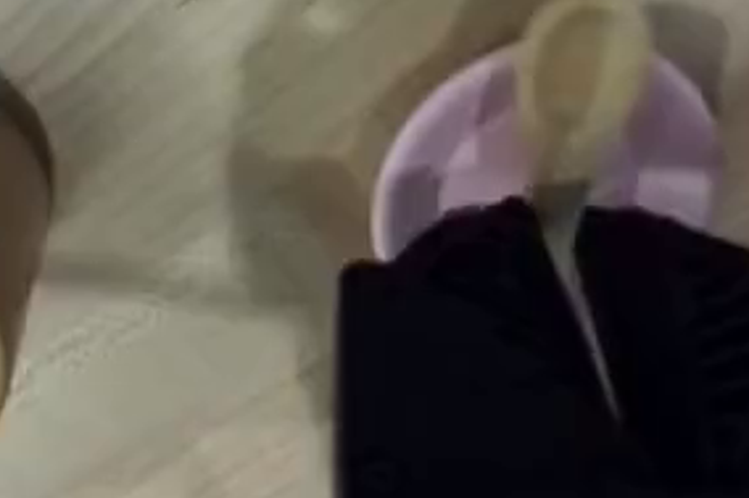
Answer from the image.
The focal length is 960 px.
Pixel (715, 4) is 0.000 meters above the tabletop.
